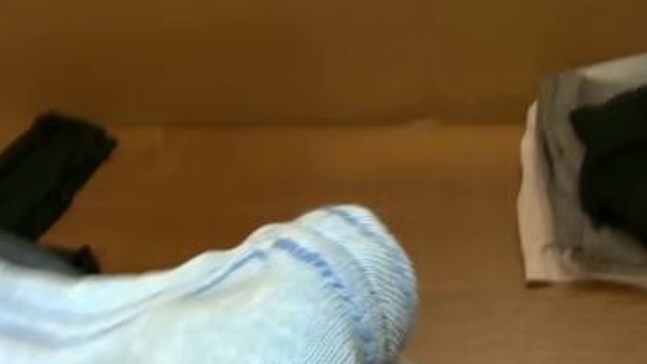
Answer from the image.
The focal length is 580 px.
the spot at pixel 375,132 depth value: 861 mm
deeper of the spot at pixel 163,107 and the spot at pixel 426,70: the spot at pixel 163,107
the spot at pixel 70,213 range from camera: 895 mm
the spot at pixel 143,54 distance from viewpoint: 841 mm
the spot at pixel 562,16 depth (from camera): 680 mm
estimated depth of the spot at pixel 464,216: 737 mm
